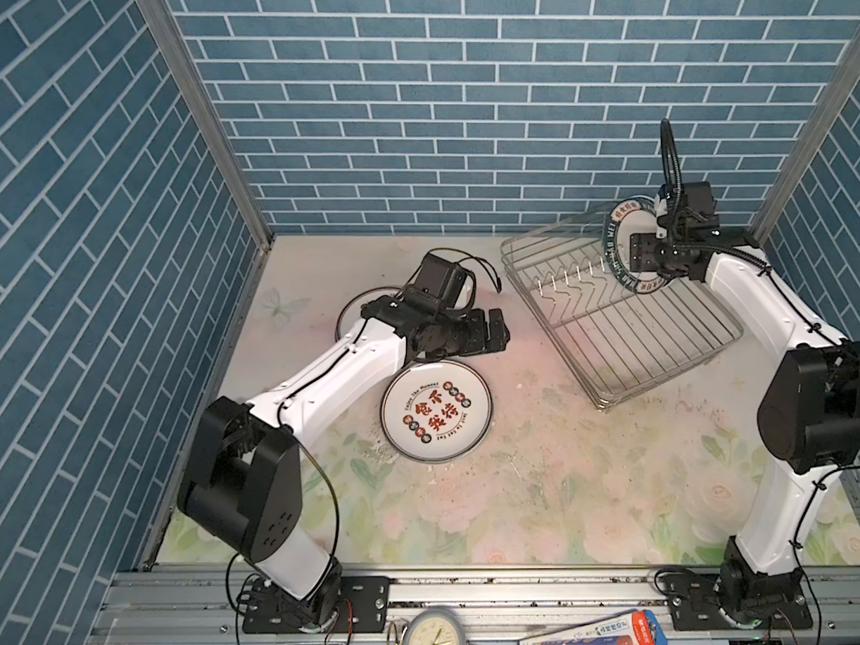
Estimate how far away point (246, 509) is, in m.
0.441
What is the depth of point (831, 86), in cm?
96.8
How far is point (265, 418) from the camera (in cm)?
46.3
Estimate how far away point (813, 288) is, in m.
1.078
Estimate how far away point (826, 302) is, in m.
1.022
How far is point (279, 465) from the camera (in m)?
0.429
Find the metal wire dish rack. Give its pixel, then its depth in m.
(618, 339), 1.032 m
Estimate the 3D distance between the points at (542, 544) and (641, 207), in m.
0.647
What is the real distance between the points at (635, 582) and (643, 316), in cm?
49.0
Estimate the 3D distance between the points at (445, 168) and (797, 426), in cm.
82.7
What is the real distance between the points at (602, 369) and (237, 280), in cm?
82.3
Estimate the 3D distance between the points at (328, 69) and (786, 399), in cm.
89.0
